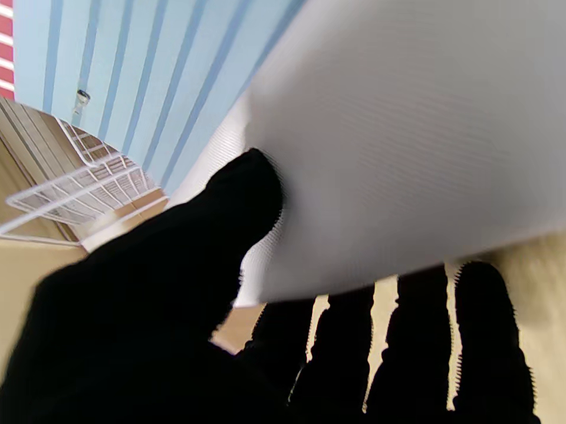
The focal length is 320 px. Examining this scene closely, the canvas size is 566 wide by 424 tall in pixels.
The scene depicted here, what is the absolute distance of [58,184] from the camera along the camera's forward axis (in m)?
0.289

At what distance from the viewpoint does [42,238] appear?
307 millimetres

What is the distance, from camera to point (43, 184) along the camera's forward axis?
0.920 ft

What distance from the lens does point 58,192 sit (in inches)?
11.41
